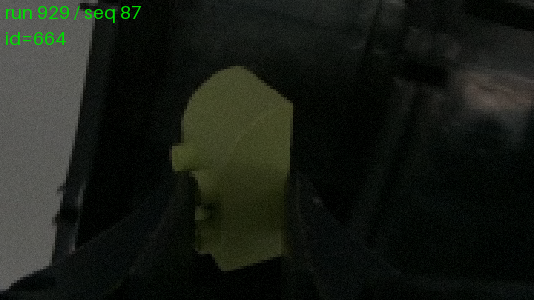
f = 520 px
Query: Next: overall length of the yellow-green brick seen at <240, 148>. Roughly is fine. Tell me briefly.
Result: Lengthwise, the yellow-green brick seen at <240, 148> comes in at around 6 cm.
